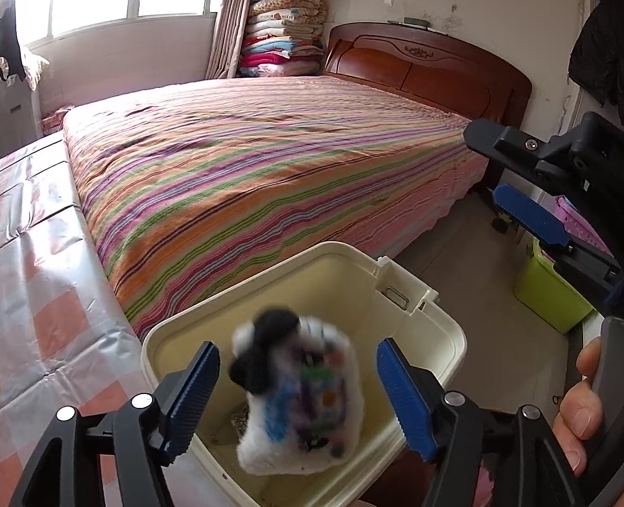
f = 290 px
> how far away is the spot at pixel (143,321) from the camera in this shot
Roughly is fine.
24 cm.
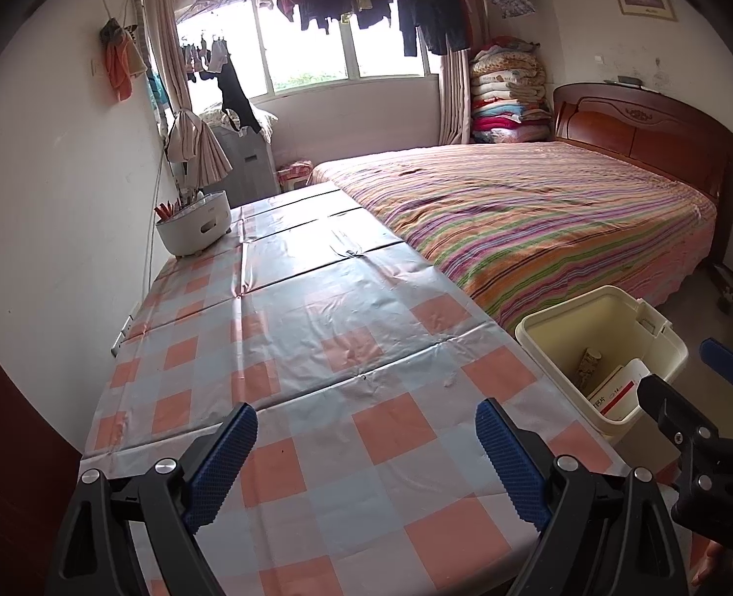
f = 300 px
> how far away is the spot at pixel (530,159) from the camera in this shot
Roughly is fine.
118 cm.
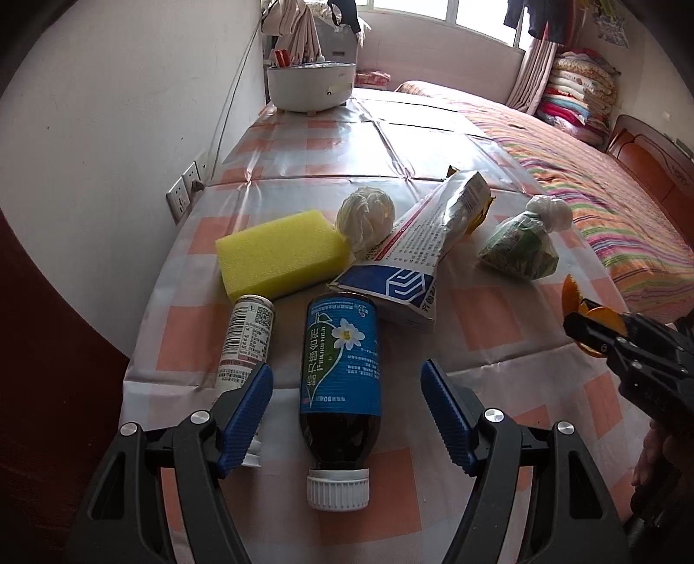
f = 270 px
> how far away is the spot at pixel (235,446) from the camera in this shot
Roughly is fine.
7 cm.
